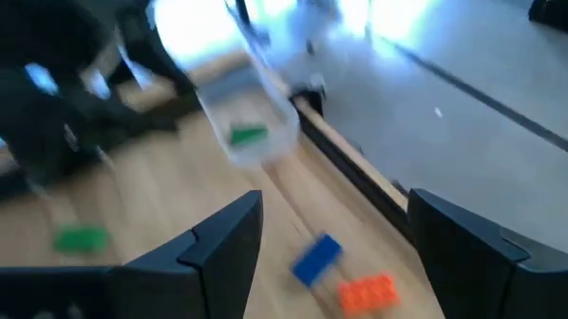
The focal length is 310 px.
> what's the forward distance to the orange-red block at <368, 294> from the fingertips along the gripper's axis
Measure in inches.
About 6.8 in along the axis.
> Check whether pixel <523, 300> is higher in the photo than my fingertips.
No.
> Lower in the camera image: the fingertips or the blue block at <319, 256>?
In the camera image, the blue block at <319, 256> appears lower than the fingertips.
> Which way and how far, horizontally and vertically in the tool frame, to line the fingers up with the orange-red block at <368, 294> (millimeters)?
Move 54 mm right and 222 mm down.
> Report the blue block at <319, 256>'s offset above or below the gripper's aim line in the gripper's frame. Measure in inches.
It's 8.1 in down.
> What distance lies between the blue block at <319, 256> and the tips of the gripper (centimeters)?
29.7 cm from the fingertips.
